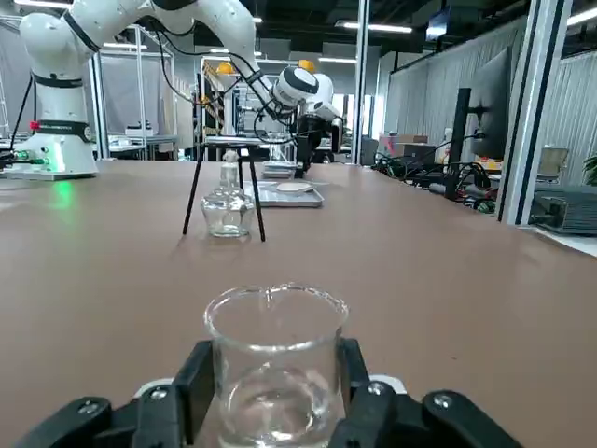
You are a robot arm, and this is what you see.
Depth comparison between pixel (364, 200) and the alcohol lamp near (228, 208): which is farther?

pixel (364, 200)

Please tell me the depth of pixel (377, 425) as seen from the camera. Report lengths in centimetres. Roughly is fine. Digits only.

8

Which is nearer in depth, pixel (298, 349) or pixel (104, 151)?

pixel (298, 349)

